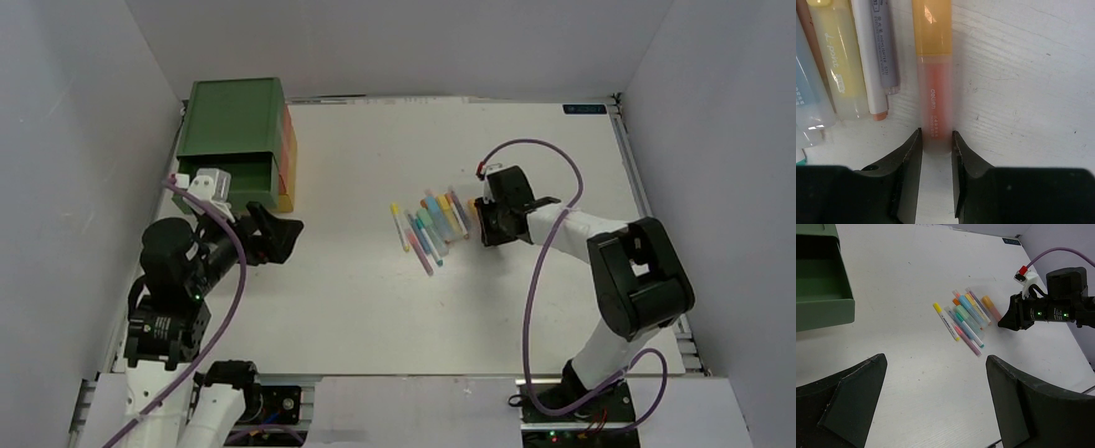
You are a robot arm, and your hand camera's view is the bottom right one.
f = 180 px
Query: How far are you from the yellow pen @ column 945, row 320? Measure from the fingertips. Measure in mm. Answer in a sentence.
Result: The fingertips are 362 mm from the yellow pen @ column 945, row 320.
